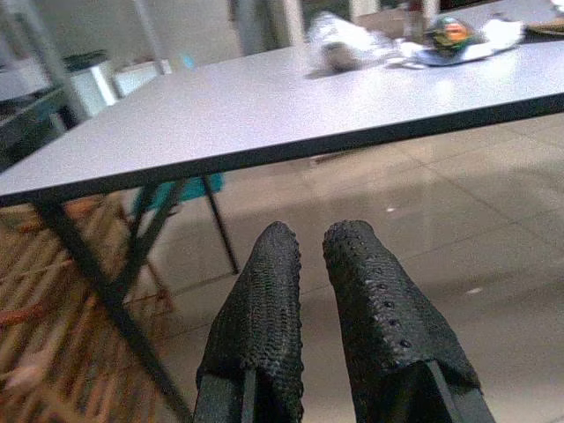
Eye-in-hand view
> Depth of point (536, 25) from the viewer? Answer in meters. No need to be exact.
0.49 meters
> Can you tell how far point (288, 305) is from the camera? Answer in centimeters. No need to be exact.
7 centimeters
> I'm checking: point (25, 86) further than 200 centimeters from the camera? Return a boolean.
False
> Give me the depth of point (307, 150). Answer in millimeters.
354 millimeters
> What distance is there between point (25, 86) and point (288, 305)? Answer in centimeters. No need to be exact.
138 centimeters
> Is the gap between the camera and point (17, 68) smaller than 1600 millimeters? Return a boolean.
True
